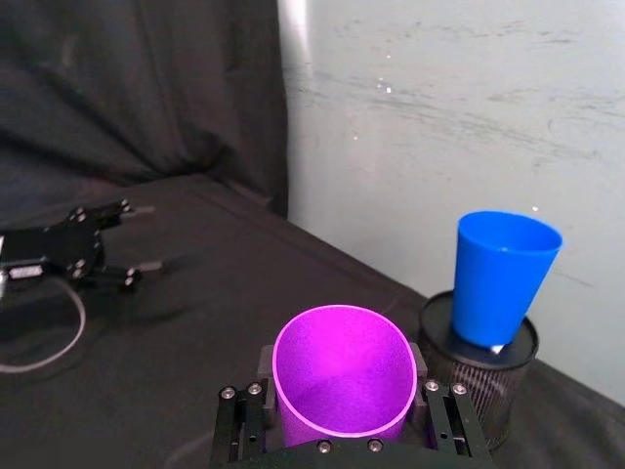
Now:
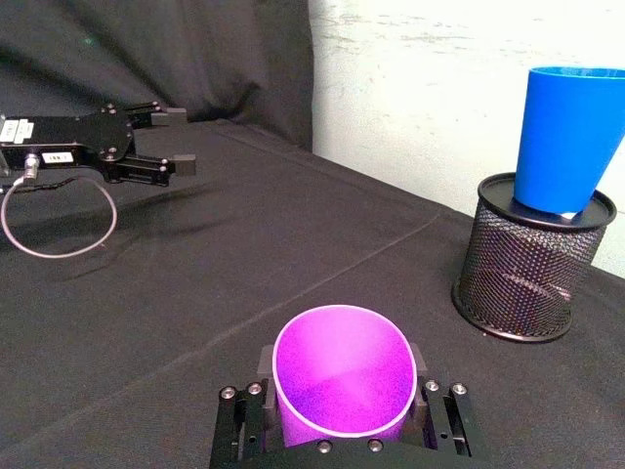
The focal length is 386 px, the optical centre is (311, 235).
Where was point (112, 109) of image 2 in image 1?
[81, 215]
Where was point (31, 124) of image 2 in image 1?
[1, 239]
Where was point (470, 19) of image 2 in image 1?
[432, 90]
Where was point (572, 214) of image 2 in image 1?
[500, 347]
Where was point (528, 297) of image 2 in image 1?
hidden
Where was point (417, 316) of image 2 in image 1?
hidden
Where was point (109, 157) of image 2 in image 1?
[77, 272]
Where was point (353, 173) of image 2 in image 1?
[321, 244]
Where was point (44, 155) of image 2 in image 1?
[12, 272]
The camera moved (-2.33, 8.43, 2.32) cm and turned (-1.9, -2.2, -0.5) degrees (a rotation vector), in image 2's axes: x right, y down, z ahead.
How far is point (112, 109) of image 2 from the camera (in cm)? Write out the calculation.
Same point in image 1: (81, 215)
Lens distortion: small
Corrected for the turn = (81, 215) rotated by (1.9, 2.2, 0.5) degrees = (100, 201)
Disparity in y = 201 - 109 = 92 px
Pixels from centre = 201 - 235 = -34 px
Depth = (focal length * move down - pixels from centre * move ahead) / disparity = (386 * 8.43 - (-34) * 2.32) / 92 = (3253.98 - (-78.88)) / 92 = 3332.86 / 92 = 36.2 cm
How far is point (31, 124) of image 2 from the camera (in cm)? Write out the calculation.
Same point in image 1: (1, 239)
Lens distortion: small
Corrected for the turn = (1, 239) rotated by (1.9, 2.2, 0.5) degrees = (25, 224)
Disparity in y = 224 - 124 = 100 px
Pixels from centre = 224 - 235 = -11 px
Depth = (focal length * move down - pixels from centre * move ahead) / disparity = (386 * 8.43 - (-11) * 2.32) / 100 = (3253.98 - (-25.52)) / 100 = 3279.5 / 100 = 32.8 cm
